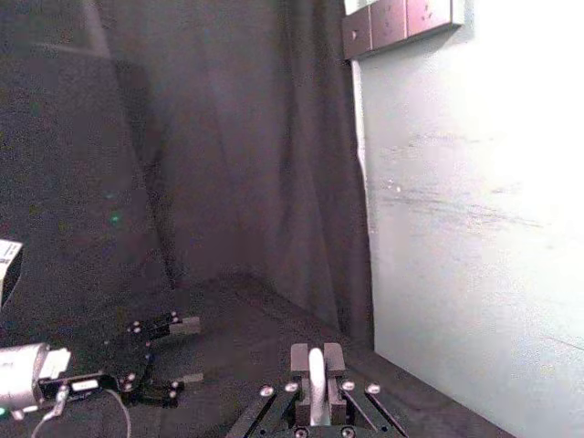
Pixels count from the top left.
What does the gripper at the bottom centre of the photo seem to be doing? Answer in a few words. Holding a slim, pale object
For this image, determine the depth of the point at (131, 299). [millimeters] Around 814mm
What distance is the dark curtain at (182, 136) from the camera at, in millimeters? Around 786mm
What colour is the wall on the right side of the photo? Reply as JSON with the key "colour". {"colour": "white"}
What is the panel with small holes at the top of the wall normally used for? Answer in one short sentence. It is normally used for plugging in electrical devices.
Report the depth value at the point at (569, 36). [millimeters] Around 503mm
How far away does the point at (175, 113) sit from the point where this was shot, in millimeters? Around 769mm
